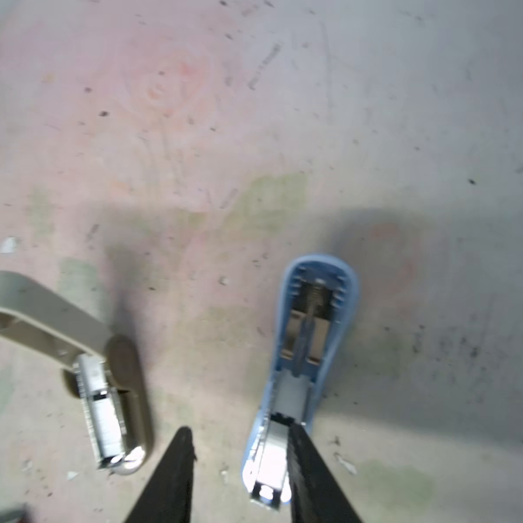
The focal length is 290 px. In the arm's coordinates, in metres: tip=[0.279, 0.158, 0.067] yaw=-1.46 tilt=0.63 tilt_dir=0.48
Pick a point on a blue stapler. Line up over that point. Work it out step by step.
Blue stapler: pixel (313, 326)
Going straight down, the gripper lands at: (260, 395)
Offset right in the picture ≈ 0.027 m
Offset up in the picture ≈ 0.032 m
Picture right, in the arm's axes = (cos(yaw), sin(yaw)) = (cos(-1.46), sin(-1.46)) = (0.111, -0.994)
Picture up, in the arm's axes = (-sin(yaw), cos(yaw)) = (0.994, 0.111)
Move = offset right × picture right + offset up × picture up = 0.027 × (0.111, -0.994) + 0.032 × (0.994, 0.111) = (0.035, -0.023) m
Target = tip + move = (0.279, 0.158) + (0.035, -0.023) = (0.314, 0.135) m
Length of the move = √(0.035² + (-0.023)²) = 0.042 m
Lined up to begin with (within 0.02 m)? 0.042 ≥ 0.02, so no
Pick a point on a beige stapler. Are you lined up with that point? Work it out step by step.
Beige stapler: pixel (46, 317)
Going straight down, the gripper lands at: (260, 395)
Offset right in the picture ≈ -0.077 m
Offset up in the picture ≈ 0.037 m
Picture right, in the arm's axes = (cos(yaw), sin(yaw)) = (cos(-1.46), sin(-1.46)) = (0.111, -0.994)
Picture up, in the arm's axes = (-sin(yaw), cos(yaw)) = (0.994, 0.111)
Move = offset right × picture right + offset up × picture up = -0.077 × (0.111, -0.994) + 0.037 × (0.994, 0.111) = (0.028, 0.081) m
Target = tip + move = (0.279, 0.158) + (0.028, 0.081) = (0.307, 0.239) m
Length of the move = √(0.028² + 0.081²) = 0.086 m
Lined up (within 0.02 m)? 0.086 ≥ 0.02, so no
